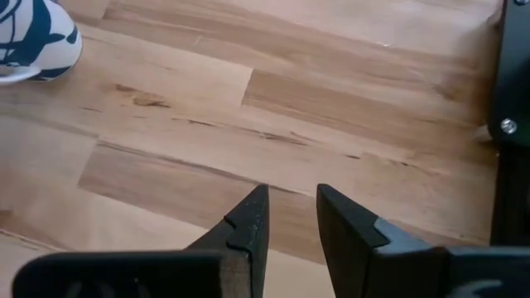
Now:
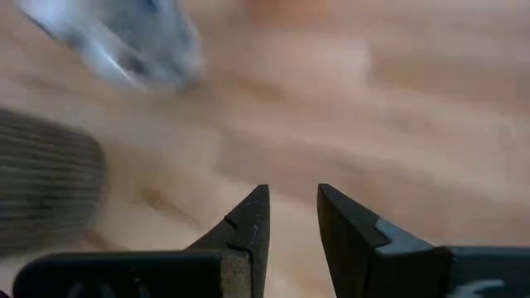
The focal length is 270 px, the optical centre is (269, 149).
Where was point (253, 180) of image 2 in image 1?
[131, 197]
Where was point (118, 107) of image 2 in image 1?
out of view
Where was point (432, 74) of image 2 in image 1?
[305, 100]
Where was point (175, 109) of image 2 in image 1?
[43, 115]
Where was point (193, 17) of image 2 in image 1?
[72, 13]
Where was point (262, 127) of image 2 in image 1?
[145, 141]
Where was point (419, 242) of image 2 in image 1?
on the gripper
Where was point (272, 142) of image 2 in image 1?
[154, 157]
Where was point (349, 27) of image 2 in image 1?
[236, 49]
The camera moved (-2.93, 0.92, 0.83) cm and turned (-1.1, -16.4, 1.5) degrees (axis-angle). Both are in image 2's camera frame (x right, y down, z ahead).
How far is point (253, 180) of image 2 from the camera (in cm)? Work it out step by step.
In image 1: (131, 197)
Lens distortion: small
Corrected for the turn = (131, 197) rotated by (1.1, 16.4, -1.5) degrees = (219, 190)
Shift in x = 219 - 253 = -34 px
Pixels from centre = 219 - 269 = -50 px
Depth = (focal length * move right - pixels from centre * move ahead) / shift = (270 * (-2.93) - (-50) * 0.83) / (-34) = (-791.1 - (-41.5)) / (-34) = -749.6 / (-34) = 22.0 cm
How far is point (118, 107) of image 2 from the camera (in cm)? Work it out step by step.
In image 1: out of view, so can't triangulate
Depth by eye ~ 27.5 cm
